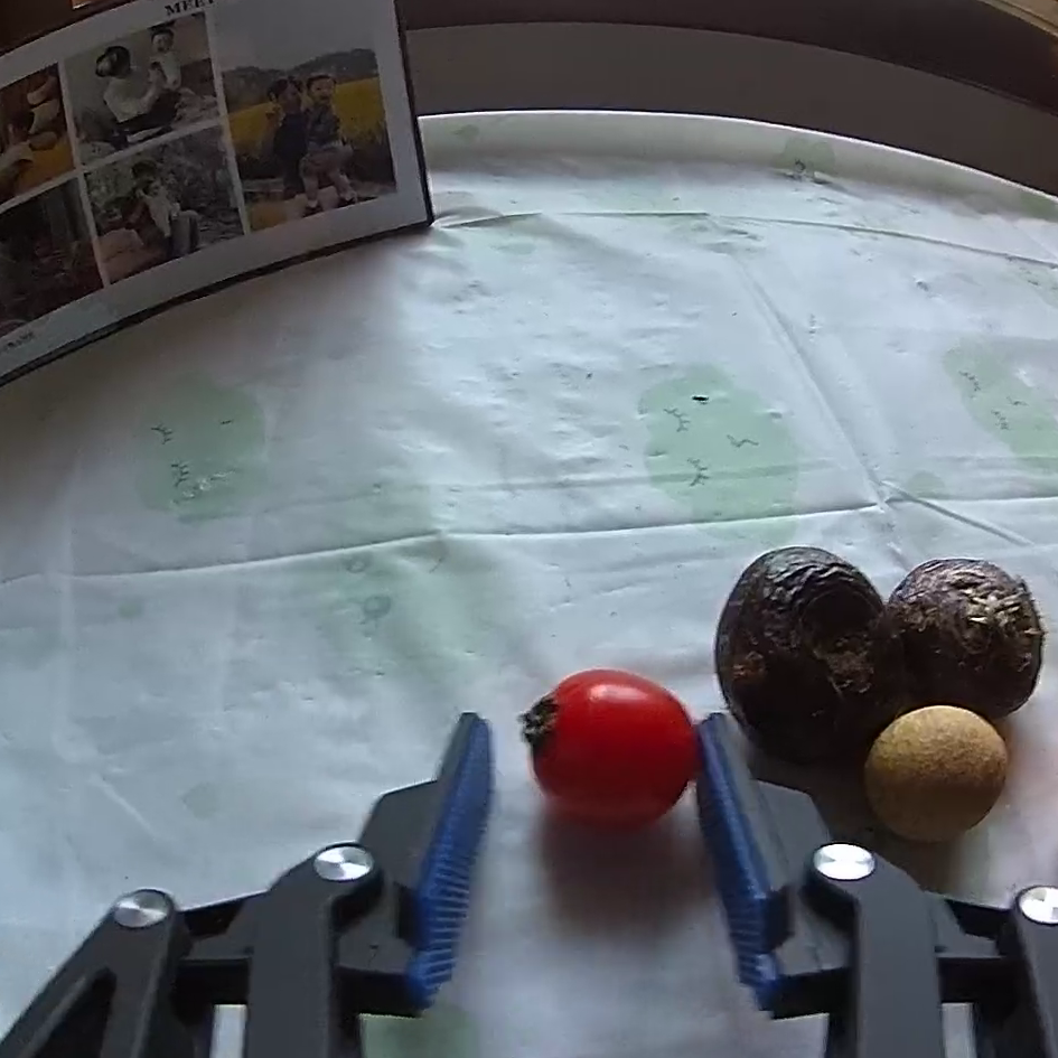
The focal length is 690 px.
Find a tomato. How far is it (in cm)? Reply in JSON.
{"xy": [609, 740], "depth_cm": 11.0}
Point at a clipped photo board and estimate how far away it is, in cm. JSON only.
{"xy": [175, 144], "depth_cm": 20.4}
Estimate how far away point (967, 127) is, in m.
0.59
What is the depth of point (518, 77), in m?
0.53
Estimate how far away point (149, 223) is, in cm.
21.5
